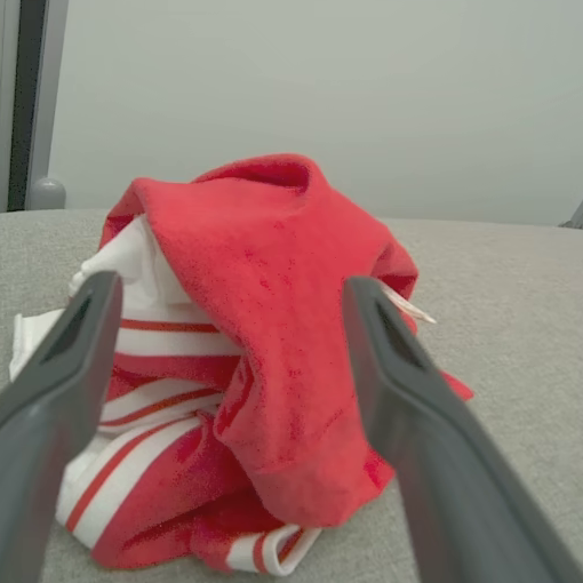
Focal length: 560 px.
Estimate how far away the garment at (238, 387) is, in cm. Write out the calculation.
True span ≈ 13.2 cm
Edges: (228, 570), (251, 160)
Apparent span = √((251 - 228)² + (570 - 160)²) = 411 px
Depth = focal length · true span / apparent span = 560 · 13.2 / 411 = 18.0 cm
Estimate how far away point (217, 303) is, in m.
0.144
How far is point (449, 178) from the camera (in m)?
0.909
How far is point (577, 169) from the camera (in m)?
1.037
